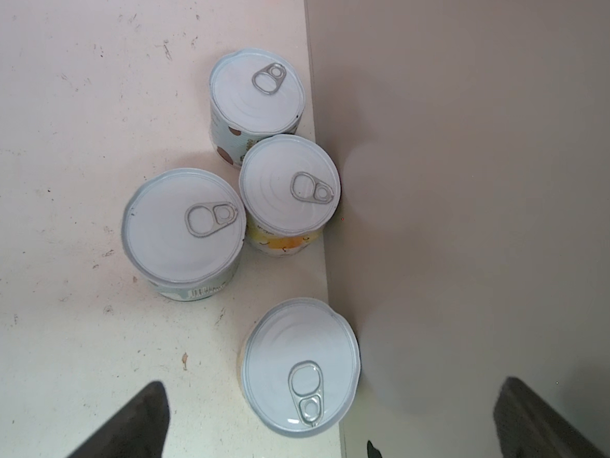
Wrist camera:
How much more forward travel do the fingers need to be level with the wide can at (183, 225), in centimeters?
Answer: Around 13.5 cm forward.
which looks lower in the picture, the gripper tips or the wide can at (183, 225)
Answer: The gripper tips are lower in the picture.
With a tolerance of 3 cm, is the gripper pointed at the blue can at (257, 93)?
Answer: no
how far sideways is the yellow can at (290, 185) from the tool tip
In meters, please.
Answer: 0.026 m to the left, approximately.
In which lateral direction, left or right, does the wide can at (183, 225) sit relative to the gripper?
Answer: left
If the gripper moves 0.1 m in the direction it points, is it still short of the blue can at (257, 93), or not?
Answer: yes
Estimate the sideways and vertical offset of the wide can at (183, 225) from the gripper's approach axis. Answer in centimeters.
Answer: You'd move 9.1 cm to the left and 2.4 cm down.
